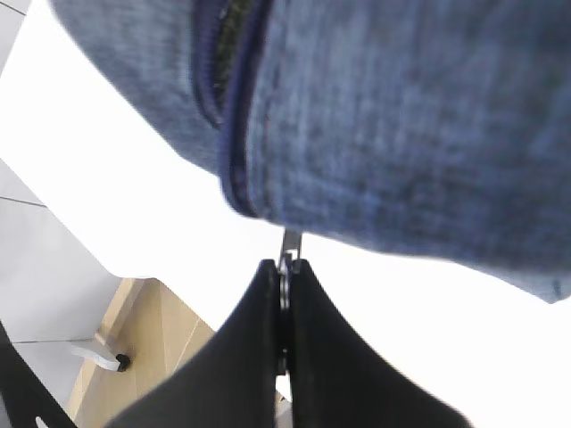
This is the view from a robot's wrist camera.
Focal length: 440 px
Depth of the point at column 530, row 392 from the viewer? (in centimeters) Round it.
16 cm

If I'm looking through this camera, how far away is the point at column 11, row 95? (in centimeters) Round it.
53 cm

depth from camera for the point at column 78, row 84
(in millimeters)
426 mm

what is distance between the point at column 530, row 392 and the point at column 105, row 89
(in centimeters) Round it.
38 cm

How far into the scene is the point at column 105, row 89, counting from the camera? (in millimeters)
391 mm

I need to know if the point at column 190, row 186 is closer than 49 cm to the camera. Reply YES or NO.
YES

